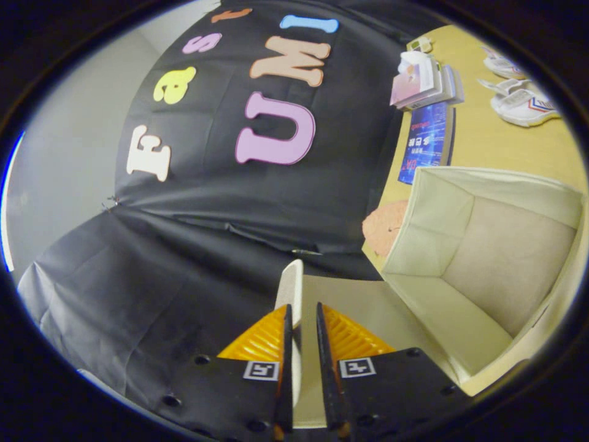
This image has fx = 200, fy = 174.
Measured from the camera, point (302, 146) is 29 in away.
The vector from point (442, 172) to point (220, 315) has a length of 28 in.
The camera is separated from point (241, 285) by 27 in.
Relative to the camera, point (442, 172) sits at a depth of 9 in.
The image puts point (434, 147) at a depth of 15 in.
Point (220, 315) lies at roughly 22 in from the camera.
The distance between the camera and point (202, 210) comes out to 34 in.
